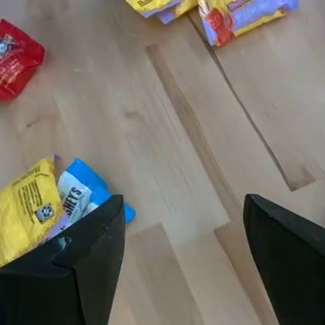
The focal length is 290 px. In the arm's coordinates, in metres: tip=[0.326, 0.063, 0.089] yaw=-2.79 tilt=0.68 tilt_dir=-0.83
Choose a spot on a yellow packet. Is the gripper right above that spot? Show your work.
Yellow packet: pixel (22, 212)
Going straight down, the gripper lands at: (222, 223)
Error right in the image ≈ -0.130 m
Error up in the image ≈ 0.007 m
Image right, in the arm's axes = (cos(yaw), sin(yaw)) = (cos(-2.79), sin(-2.79)) = (-0.939, -0.344)
Image up, in the arm's axes = (-sin(yaw), cos(yaw)) = (0.344, -0.939)
Move = error right · image right + error up · image up = -0.130 · (-0.939, -0.344) + 0.007 · (0.344, -0.939) = (0.124, 0.038) m
New position = tip + move = (0.326, 0.063) + (0.124, 0.038) = (0.450, 0.101) m
Length of the move = √(0.124² + 0.038²) = 0.130 m
Lined up (within 0.02 m)? 0.130 ≥ 0.02, so no
